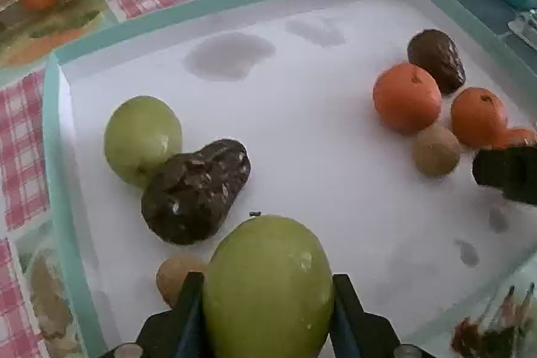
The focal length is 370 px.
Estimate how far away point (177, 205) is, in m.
0.14
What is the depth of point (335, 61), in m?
0.24
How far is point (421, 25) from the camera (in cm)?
26.8
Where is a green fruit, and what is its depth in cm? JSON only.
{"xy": [268, 293], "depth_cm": 8.9}
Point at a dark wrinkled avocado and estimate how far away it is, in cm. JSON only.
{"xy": [190, 194], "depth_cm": 14.7}
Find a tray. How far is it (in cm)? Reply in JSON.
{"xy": [278, 65], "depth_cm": 23.6}
